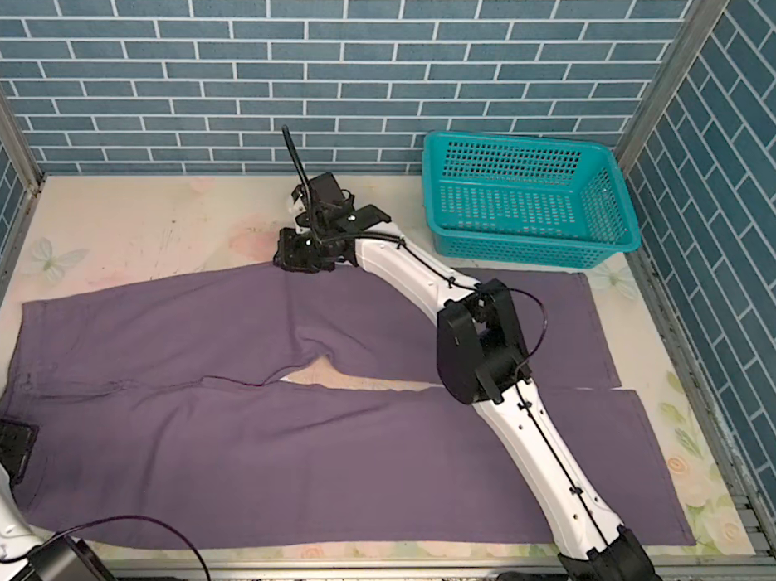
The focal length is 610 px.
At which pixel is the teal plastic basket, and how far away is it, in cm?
(506, 204), 119.2 cm
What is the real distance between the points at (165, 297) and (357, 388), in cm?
35.4
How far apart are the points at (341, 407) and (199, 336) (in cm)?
25.1
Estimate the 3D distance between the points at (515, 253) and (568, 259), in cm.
9.2
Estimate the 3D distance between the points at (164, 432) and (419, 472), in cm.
36.9
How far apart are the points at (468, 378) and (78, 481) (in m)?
0.55
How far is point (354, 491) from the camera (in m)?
0.85
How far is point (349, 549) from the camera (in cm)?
80.0
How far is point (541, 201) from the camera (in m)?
1.20
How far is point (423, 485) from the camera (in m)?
0.85
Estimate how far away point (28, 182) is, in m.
1.25
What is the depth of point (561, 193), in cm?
120.9
